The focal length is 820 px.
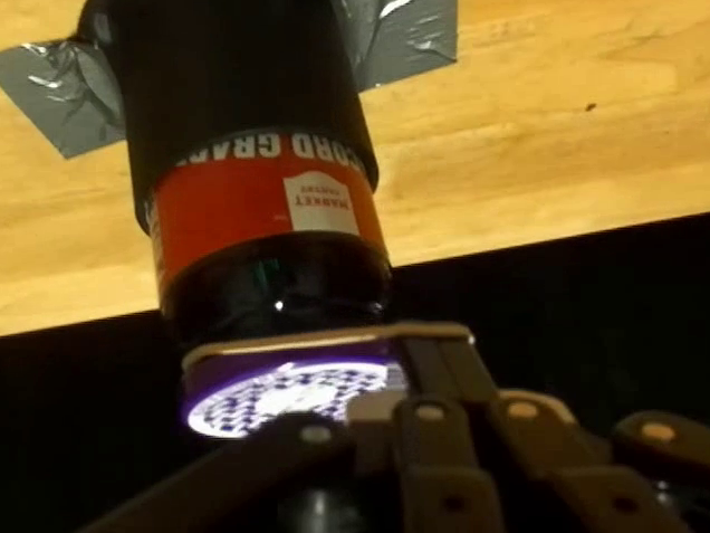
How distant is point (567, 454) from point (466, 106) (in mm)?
268

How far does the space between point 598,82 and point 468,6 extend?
3.82 inches

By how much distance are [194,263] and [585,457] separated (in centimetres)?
13.0

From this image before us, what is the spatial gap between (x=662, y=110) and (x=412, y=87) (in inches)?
5.54

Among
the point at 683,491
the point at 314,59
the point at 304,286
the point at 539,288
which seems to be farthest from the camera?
the point at 539,288

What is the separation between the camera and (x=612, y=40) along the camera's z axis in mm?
349

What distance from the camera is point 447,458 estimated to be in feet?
0.378

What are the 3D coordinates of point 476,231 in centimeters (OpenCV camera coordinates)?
(7.2, -2.1, 50.0)

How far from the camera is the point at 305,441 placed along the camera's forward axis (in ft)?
0.387

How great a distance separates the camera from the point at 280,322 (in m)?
0.214

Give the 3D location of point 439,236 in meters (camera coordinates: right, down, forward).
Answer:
(0.049, -0.018, 0.495)

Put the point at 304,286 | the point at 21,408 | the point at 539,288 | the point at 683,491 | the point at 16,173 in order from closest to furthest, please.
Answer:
the point at 683,491
the point at 304,286
the point at 16,173
the point at 21,408
the point at 539,288

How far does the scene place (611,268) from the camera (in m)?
0.840

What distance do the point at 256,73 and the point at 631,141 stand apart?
26.0cm

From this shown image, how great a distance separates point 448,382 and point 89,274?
0.339 meters

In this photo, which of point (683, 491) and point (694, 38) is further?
point (694, 38)

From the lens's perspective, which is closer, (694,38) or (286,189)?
(286,189)

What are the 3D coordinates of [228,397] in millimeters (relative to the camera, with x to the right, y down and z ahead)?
(-34, 35, 217)

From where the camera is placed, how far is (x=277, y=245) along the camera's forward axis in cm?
21.8

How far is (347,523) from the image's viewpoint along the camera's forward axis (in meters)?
0.124

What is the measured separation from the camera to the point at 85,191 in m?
0.364

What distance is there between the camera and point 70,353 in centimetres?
76.8
